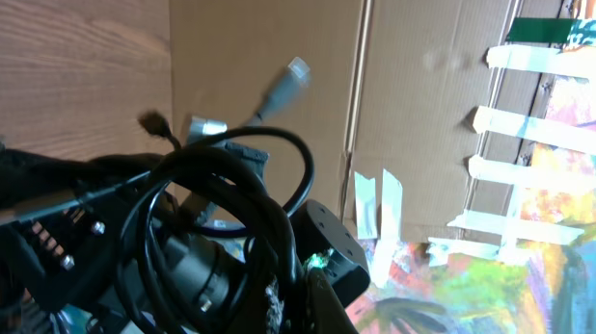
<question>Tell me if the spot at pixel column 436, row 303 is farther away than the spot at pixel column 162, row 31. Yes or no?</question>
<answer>yes</answer>
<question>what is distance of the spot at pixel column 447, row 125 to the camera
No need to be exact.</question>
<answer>709 millimeters, roughly.</answer>
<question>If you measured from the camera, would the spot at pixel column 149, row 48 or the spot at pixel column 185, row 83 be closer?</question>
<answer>Looks like the spot at pixel column 149, row 48.</answer>
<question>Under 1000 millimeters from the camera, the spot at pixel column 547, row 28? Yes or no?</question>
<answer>yes</answer>
